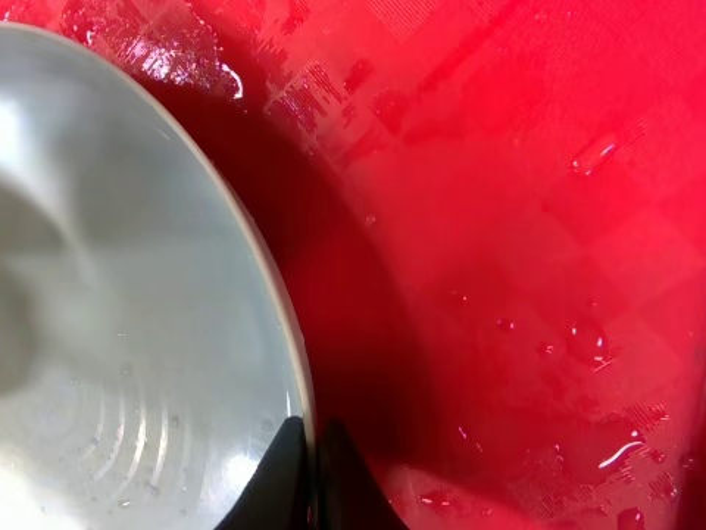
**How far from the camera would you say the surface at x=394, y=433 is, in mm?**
Its depth is about 100 millimetres.

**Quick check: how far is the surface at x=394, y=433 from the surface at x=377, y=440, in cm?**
Around 0.4 centimetres, point to point.

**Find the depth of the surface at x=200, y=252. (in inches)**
It's 4.1 inches away.

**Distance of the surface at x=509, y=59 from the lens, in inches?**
The surface at x=509, y=59 sits about 3.4 inches away.

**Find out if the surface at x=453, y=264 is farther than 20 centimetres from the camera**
No

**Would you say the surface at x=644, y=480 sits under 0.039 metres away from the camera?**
No

